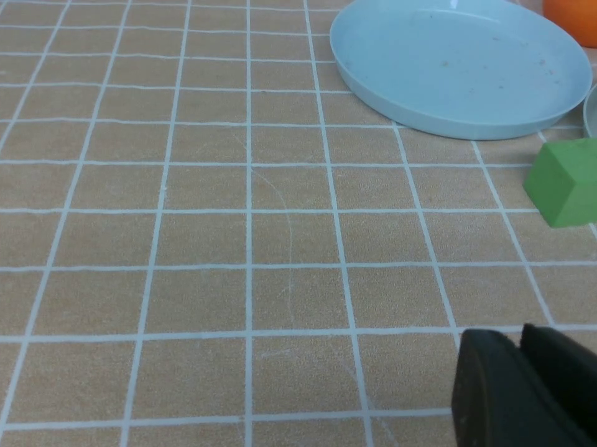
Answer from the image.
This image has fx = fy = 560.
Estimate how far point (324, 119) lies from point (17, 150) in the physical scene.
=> Approximately 0.189 meters
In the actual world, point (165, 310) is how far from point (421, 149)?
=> Approximately 0.191 meters
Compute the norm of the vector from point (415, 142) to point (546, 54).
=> Approximately 0.157 meters
